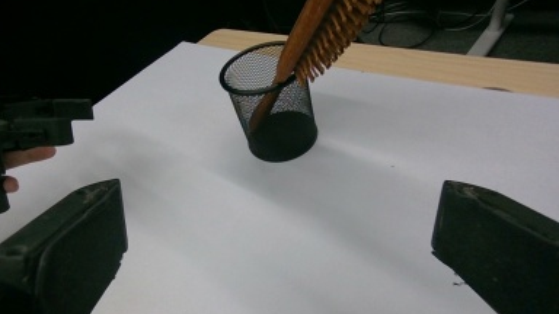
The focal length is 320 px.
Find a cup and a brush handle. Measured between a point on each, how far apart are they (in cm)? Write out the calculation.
Cup: at (281, 137), depth ~ 32.5 cm
Brush handle: at (313, 18), depth ~ 21.4 cm
Difference in the image plane ~ 7.1 cm
Depth difference = 32.5 - 21.4 = 11.1 cm
Total distance = sqrt(difference in the image plane**2 + depth difference**2) = sqrt(7.1**2 + 11.1**2) = 13.2 cm
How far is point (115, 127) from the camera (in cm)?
50.5
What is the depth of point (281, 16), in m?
1.619
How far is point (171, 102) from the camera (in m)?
0.509
